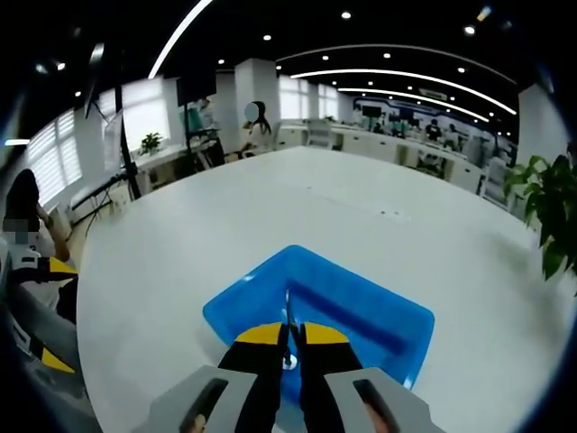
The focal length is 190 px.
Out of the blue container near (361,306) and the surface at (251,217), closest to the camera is the blue container near (361,306).
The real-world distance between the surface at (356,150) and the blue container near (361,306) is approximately 2.62 meters.
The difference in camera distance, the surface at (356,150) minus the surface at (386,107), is -1.89 meters.
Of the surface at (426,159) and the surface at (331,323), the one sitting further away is the surface at (426,159).
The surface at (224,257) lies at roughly 0.27 meters from the camera.
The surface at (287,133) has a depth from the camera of 2.96 meters.
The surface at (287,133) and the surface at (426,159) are 2.94 meters apart.
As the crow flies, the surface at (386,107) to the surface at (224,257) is 6.13 meters.
